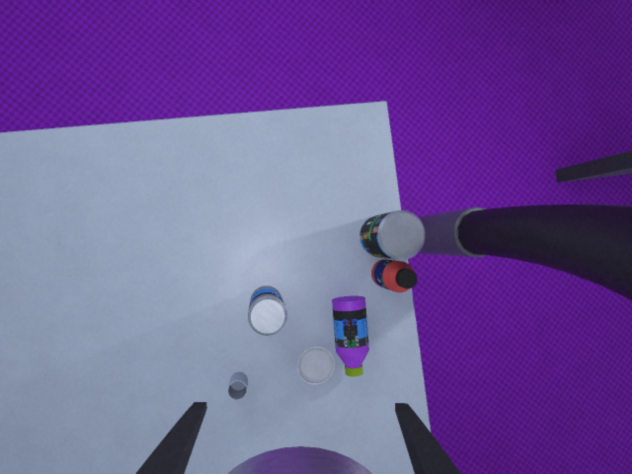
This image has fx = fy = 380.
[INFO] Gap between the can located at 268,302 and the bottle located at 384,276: 6 in
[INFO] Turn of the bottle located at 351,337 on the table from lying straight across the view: 86°
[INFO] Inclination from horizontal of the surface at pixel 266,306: 0°
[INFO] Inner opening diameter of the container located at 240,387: 1 in
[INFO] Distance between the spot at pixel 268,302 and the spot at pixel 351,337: 7 in
